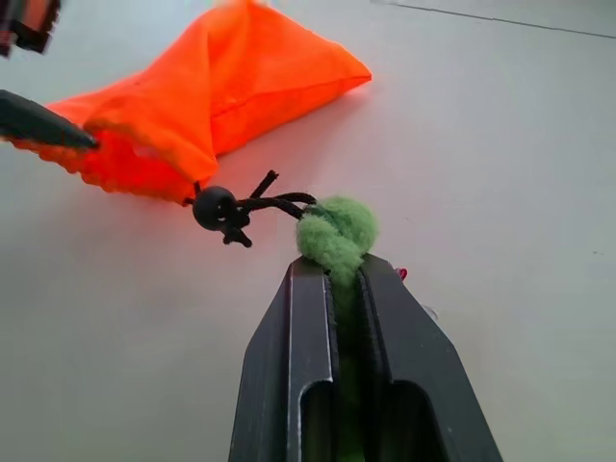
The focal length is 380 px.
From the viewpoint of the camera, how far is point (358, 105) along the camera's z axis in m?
0.243

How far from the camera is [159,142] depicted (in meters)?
0.168

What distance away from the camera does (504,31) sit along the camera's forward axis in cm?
26.6

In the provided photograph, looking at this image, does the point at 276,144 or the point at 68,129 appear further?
the point at 276,144

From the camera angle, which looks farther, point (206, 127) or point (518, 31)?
point (518, 31)

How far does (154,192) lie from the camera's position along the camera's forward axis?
0.611 feet

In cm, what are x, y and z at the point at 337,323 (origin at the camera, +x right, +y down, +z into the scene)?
(0.7, 1.9, 7.8)

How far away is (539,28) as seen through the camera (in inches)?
10.20

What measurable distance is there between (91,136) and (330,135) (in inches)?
5.07

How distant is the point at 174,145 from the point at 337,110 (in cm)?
11.5

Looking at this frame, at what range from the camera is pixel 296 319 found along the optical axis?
67mm

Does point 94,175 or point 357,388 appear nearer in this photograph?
point 357,388

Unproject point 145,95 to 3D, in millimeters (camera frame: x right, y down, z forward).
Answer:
(-74, -64, 179)

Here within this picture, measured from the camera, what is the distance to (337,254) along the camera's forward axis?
0.083 meters

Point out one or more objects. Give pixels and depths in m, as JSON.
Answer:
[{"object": "round black bead", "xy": [213, 207], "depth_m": 0.128}]

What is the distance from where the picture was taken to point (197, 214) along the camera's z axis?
0.421 ft

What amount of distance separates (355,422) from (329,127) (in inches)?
7.63

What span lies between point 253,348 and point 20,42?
0.189 metres
